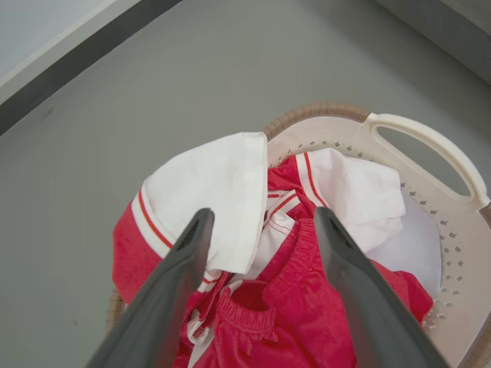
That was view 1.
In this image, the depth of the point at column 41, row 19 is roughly forty centimetres.
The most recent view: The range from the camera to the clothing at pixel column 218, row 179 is twenty-one centimetres.
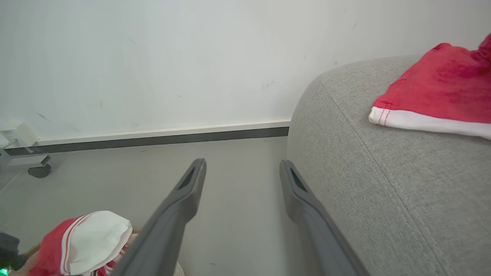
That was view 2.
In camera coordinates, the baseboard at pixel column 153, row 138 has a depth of seventy-one centimetres.
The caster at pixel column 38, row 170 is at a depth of sixty-five centimetres.
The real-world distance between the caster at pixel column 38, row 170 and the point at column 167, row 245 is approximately ninety-four centimetres.
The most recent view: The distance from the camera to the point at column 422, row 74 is nineteen centimetres.
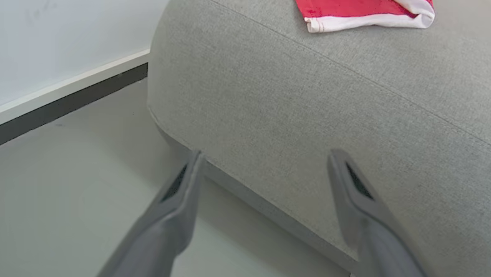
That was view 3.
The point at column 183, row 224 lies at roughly nine centimetres from the camera.
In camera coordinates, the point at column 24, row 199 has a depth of forty-seven centimetres.
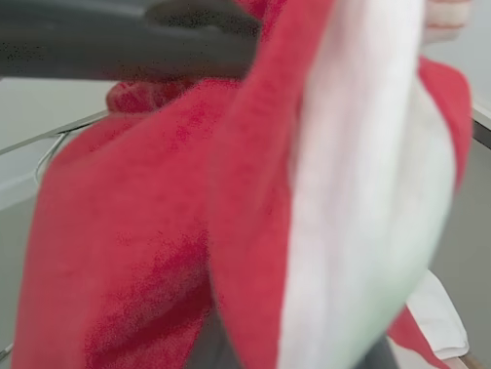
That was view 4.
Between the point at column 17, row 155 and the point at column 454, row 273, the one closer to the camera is the point at column 454, row 273.
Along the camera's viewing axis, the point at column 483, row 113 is eighty-four centimetres out.
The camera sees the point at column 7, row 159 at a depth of seventy-nine centimetres.
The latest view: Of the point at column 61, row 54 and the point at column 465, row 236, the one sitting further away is the point at column 465, row 236.
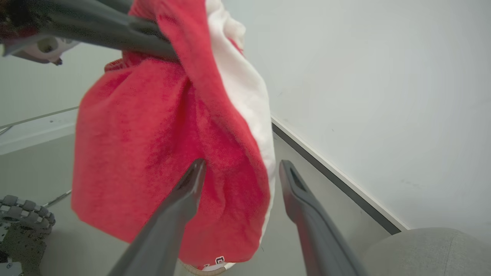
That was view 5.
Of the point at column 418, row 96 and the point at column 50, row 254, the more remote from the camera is the point at column 418, row 96.
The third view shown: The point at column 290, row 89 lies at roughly thirty-four centimetres from the camera.
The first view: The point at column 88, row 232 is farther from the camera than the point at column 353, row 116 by eighteen centimetres.
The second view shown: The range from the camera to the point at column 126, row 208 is fifty-four centimetres.
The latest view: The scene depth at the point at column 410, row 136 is fifty-two centimetres.
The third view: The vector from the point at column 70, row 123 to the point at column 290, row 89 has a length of forty-six centimetres.
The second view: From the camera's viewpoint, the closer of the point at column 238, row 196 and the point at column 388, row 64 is the point at column 388, row 64.
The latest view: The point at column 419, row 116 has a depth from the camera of forty-nine centimetres.
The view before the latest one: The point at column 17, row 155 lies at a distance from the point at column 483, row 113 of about eighty-one centimetres.
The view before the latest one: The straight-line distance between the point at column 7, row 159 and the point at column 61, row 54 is eighty centimetres.
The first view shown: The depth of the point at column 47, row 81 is forty-six centimetres.
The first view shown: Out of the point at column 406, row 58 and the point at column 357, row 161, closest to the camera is the point at column 357, row 161.
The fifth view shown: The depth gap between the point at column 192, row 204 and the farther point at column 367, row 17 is forty-three centimetres.
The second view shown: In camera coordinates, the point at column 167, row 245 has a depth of six centimetres.
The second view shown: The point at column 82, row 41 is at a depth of forty-nine centimetres.
